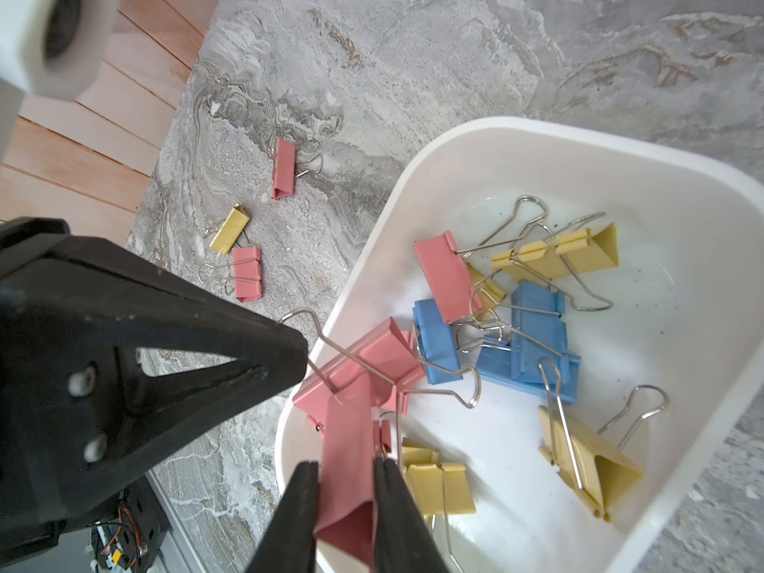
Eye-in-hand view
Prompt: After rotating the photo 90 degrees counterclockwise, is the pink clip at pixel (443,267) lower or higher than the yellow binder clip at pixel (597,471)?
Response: Lower

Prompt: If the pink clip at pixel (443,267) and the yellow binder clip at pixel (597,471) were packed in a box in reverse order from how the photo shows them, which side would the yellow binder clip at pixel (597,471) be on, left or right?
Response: Left

